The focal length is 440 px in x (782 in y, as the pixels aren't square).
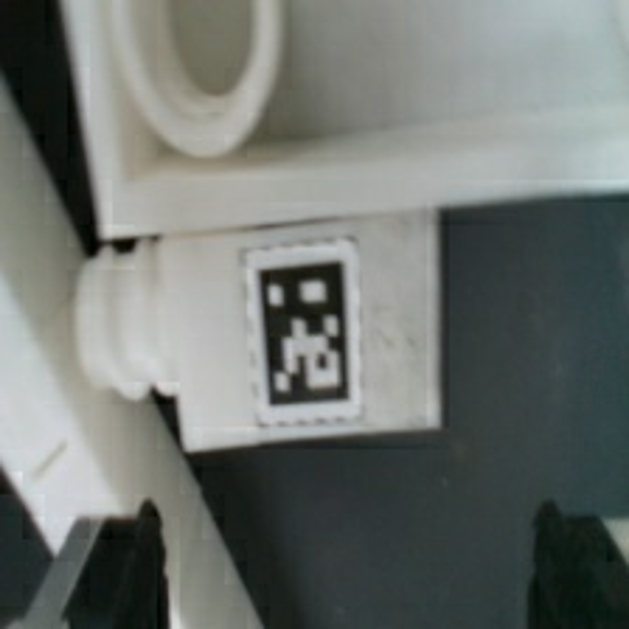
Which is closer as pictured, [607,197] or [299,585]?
[607,197]

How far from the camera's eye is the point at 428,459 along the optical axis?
0.475 ft

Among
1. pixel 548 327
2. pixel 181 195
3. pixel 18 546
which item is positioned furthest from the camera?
pixel 18 546

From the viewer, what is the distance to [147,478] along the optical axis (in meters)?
0.129

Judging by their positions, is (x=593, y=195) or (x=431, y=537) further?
(x=431, y=537)

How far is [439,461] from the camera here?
14.5cm

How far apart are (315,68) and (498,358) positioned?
74 millimetres

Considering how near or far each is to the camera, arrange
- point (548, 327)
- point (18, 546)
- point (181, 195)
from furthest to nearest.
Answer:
point (18, 546), point (548, 327), point (181, 195)

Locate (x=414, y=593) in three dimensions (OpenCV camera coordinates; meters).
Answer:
(0.033, 0.056, 0.156)

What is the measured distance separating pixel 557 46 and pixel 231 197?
3.39 inches

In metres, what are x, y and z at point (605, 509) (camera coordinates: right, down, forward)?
(0.095, 0.037, 0.147)

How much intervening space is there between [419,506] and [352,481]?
0.91 inches

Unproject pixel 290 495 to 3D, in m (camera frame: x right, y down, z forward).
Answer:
(-0.010, 0.035, 0.149)

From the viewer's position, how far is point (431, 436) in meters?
0.143

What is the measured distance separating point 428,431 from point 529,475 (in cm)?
3.4

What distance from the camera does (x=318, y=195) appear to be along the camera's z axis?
10.7 centimetres

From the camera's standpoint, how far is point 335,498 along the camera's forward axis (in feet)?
0.487

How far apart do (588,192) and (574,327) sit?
0.023 m

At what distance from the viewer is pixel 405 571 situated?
15.4 cm

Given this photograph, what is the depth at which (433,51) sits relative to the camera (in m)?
0.116

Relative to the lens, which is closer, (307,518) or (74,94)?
(74,94)

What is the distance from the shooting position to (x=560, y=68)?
116mm
